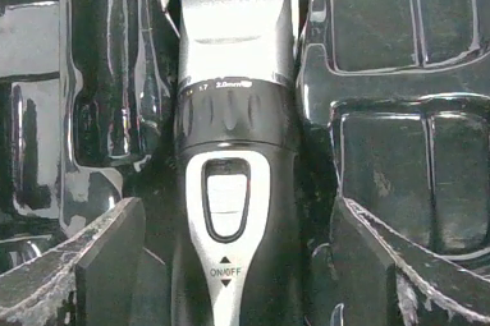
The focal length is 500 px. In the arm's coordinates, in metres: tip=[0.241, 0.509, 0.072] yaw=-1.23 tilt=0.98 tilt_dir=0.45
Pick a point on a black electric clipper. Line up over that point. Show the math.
Black electric clipper: pixel (237, 265)
Where the gripper would land: (238, 211)
Error right in the image ≈ 0.001 m
Error up in the image ≈ -0.015 m
Image right, in the arm's axes = (cos(yaw), sin(yaw)) = (cos(-1.23), sin(-1.23)) = (0.334, -0.942)
Image up, in the arm's axes = (-sin(yaw), cos(yaw)) = (0.942, 0.334)
Move = error right × image right + error up × image up = 0.001 × (0.334, -0.942) + (-0.015) × (0.942, 0.334) = (-0.014, -0.006) m
New position = tip + move = (0.241, 0.509) + (-0.014, -0.006) = (0.227, 0.503) m
Distance to move = √((-0.014)² + (-0.006)²) = 0.015 m
Lined up before the move (within 0.02 m)? 0.015 < 0.02, so yes
